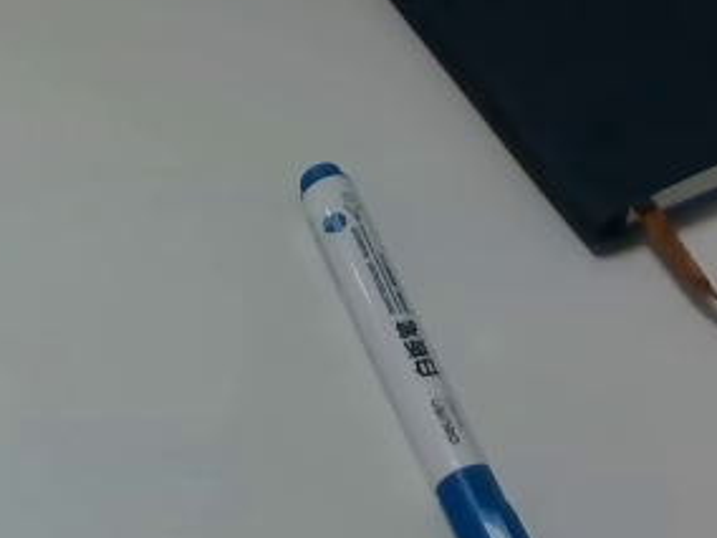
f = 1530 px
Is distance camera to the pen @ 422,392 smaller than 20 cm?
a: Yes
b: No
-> b
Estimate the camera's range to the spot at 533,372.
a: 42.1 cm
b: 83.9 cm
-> a
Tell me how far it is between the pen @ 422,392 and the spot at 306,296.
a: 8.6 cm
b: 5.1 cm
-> b
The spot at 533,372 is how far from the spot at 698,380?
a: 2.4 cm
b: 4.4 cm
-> b
